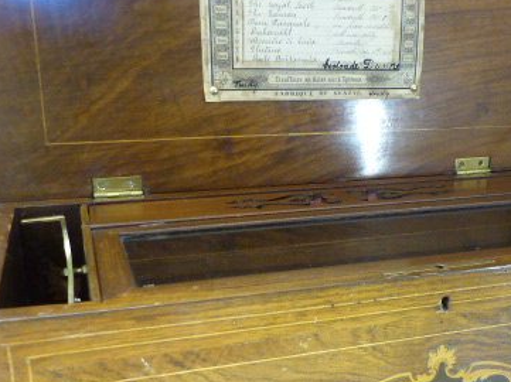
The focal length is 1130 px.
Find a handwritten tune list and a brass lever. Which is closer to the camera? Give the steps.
Handwritten tune list: at (316, 27), depth ≈ 90.5 cm
Brass lever: at (67, 253), depth ≈ 76.8 cm
Comparison: 76.8 < 90.5
Closer to the camera: brass lever
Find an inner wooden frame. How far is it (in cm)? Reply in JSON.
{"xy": [336, 231], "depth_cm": 83.9}
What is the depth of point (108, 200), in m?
0.88
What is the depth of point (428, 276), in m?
0.74
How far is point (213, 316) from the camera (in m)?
0.70
